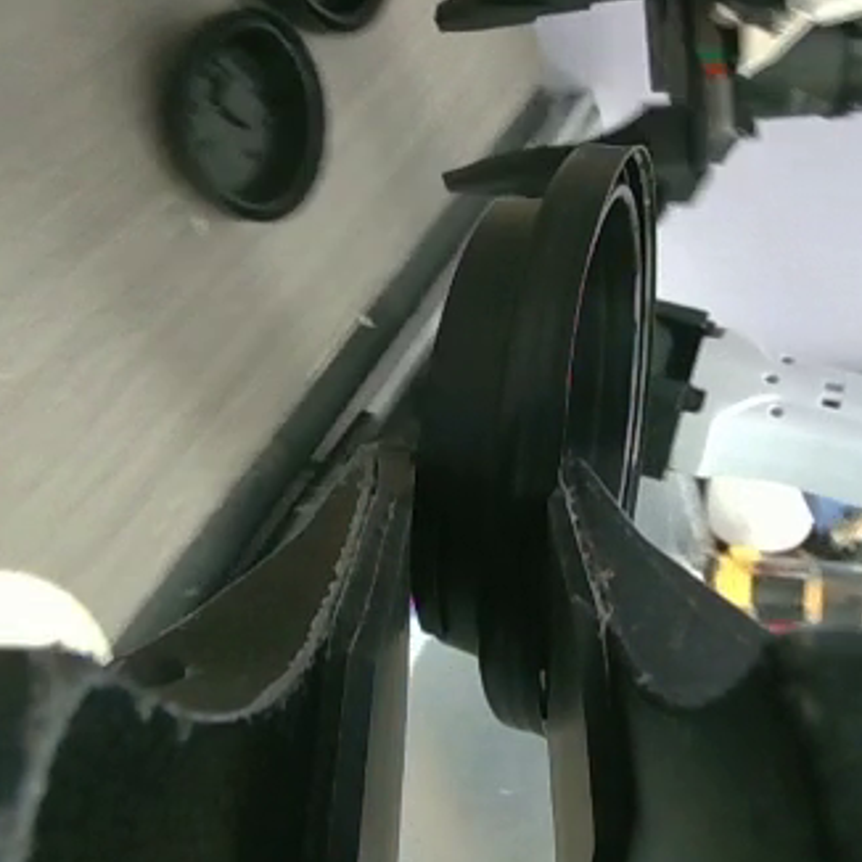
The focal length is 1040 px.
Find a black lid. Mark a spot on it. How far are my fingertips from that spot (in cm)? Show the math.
Where the fingertips would meet: pixel (473, 461), depth: about 14.9 cm
Black lid: pixel (244, 91), depth: about 44.3 cm
Forward = object depth - fingertip depth = 44.3 - 14.9 = 29.4 cm
Right of the fingertips: about -10.5 cm
Down from the fingertips: about -12.2 cm
Total distance = sqrt(forward^2 + right^2 + down^2) = sqrt(29.4^2 + (-10.5)^2 + (-12.2)^2) = 33.5 cm
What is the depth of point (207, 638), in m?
0.078
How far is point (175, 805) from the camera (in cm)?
5.2
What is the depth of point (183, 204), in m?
0.424
